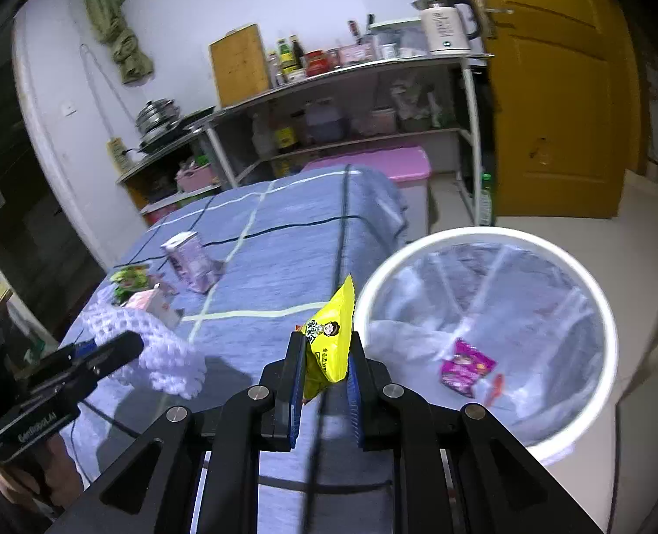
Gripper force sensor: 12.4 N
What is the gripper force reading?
The gripper force reading is 12.4 N.
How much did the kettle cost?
Can't tell from the photo.
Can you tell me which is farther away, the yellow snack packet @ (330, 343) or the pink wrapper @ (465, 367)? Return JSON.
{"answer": "pink wrapper"}
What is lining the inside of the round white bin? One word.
Bag
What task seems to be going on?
Throwing trash into a bin.
